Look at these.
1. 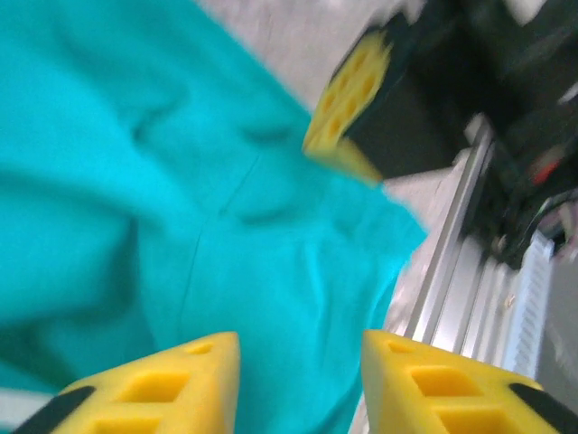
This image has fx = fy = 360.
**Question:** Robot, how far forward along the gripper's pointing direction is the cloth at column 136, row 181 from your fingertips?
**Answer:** 10.5 cm.

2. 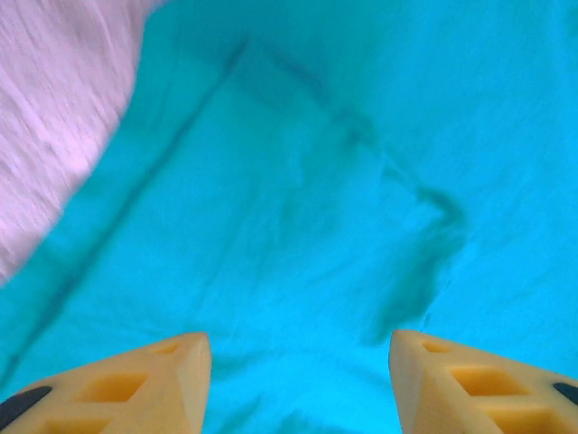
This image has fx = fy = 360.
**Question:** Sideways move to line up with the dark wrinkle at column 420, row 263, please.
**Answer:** Right by 7.1 cm.

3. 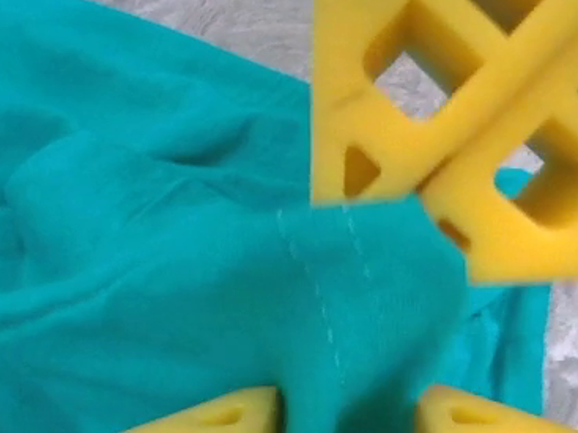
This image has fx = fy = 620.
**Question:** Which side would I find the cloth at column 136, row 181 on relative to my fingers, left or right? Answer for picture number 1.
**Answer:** Left.

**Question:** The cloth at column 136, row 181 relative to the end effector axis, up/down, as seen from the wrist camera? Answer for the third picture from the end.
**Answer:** Up by 0.9 cm.

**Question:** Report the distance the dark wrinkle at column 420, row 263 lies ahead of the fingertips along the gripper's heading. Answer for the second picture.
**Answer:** 10.6 cm.

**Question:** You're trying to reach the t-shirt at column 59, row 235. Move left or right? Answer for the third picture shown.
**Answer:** Left.

